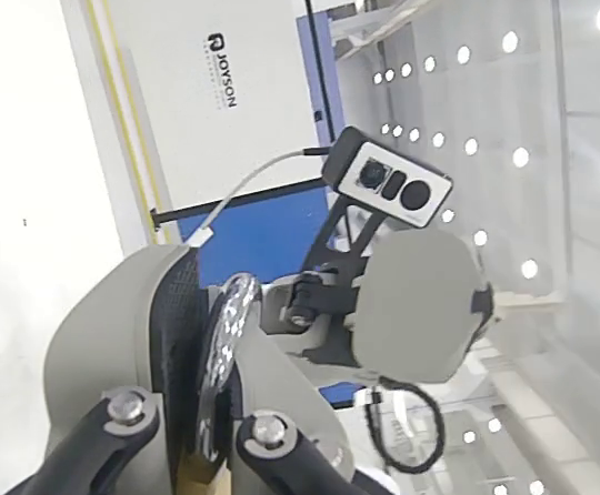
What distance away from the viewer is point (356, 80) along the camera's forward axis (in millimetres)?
8261

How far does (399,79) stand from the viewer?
325.36 inches

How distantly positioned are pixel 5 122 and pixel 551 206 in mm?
7148

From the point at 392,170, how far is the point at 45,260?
0.317 m

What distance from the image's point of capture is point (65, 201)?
526 millimetres

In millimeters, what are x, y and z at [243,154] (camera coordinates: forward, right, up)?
(3289, -343, 563)

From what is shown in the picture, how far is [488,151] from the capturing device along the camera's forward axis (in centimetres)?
764.8

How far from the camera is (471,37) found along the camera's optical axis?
307.64 inches

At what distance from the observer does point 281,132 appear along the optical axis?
3263 mm

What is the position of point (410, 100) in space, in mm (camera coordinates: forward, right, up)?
(8346, 1590, 2142)

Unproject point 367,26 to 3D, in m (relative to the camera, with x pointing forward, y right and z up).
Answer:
(7.692, 0.886, 2.995)

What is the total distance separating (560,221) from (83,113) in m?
6.918

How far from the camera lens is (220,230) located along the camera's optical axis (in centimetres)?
343.0

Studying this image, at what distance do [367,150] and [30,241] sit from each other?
29.7 centimetres

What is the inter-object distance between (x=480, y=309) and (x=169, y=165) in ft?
10.639

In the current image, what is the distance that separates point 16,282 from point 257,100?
292.8 centimetres

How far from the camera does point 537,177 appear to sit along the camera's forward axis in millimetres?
7005

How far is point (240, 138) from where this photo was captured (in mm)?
3251
